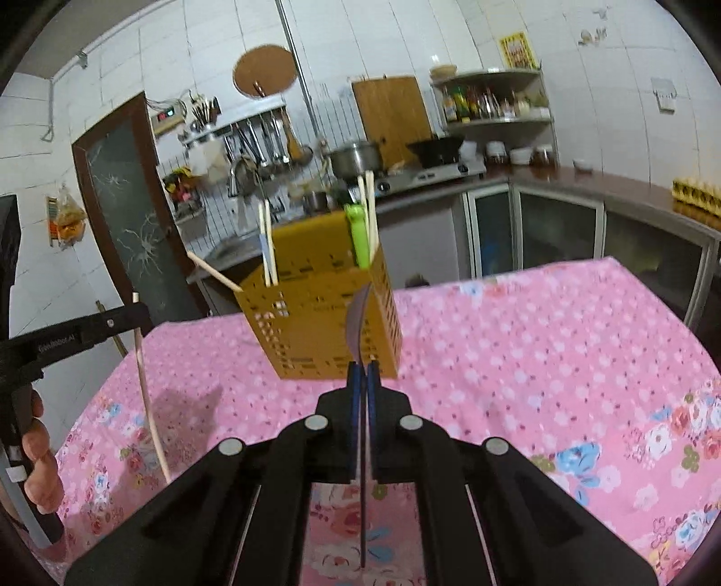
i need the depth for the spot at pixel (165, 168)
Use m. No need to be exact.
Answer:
1.16 metres
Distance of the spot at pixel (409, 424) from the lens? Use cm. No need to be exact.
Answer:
8 centimetres
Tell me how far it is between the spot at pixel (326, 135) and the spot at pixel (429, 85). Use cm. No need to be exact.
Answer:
78 centimetres
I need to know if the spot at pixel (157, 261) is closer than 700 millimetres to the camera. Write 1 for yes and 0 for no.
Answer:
0
